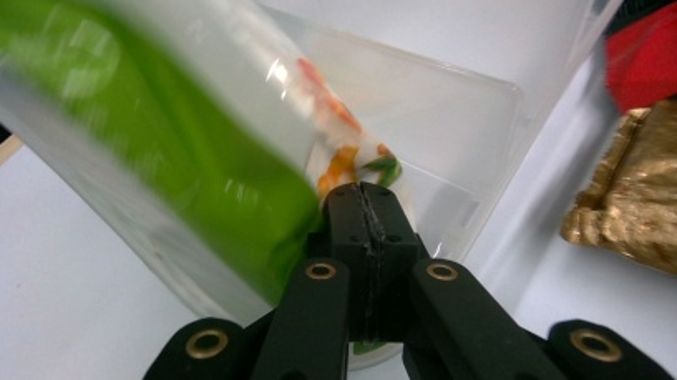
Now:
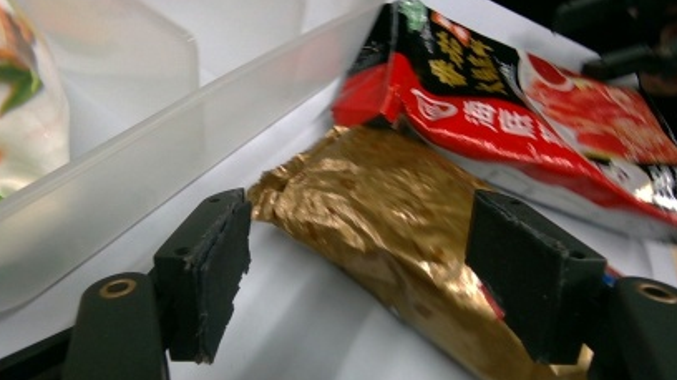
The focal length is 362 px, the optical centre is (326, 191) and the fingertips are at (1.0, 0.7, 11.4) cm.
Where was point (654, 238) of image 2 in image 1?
out of view
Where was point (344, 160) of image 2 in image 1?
[670, 157]
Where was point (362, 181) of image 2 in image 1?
out of view
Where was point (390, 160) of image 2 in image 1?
out of view
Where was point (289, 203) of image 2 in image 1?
[619, 222]
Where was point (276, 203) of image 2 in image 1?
[600, 224]
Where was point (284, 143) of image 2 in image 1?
[556, 140]
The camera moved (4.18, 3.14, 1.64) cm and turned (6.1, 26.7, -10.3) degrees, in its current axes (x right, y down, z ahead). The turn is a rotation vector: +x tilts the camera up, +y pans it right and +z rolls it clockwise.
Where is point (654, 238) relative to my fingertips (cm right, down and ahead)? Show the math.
Same point in image 1: out of view, so can't triangulate
Estimated depth ≈ 19.3 cm
Right of the camera ≈ 17.7 cm
Down from the camera ≈ 2.5 cm
From the fingertips = (right, down, depth) − fingertips = (17.7, 2.5, 19.3) − (1.0, 0.7, 11.4) = (16.7, 1.8, 7.9) cm
Is that point where the fingertips would close? no
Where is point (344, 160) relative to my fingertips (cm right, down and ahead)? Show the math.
Same point in image 1: (670, 157)
Lens distortion: small
Corrected for the turn = (670, 157) rotated by (-6.1, -26.7, 10.3) degrees = (434, 234)
Parallax in x = 434 − 344 = 90 px
Pixels from centre = 434 − 326 = 108 px
Depth = (focal length × move right − pixels from centre × move ahead) ÷ parallax = (362 × 4.18 − 108 × 1.64) ÷ 90 = (1513.16 − 177.12) ÷ 90 = 1336.04 ÷ 90 = 14.8 cm
Right of the camera = (x − centre x) × depth ÷ focal length = (344 − 326) × 14.8 ÷ 362 = 0.7 cm
Down from the camera = (y − centre y) × depth ÷ focal length = (160 − 191) × 14.8 ÷ 362 = -1.3 cm
From the fingertips = (right, down, depth) − fingertips = (0.7, -1.3, 14.8) − (1.0, 0.7, 11.4) = (-0.3, -2.0, 3.4) cm
Is that point where the fingertips would close? no
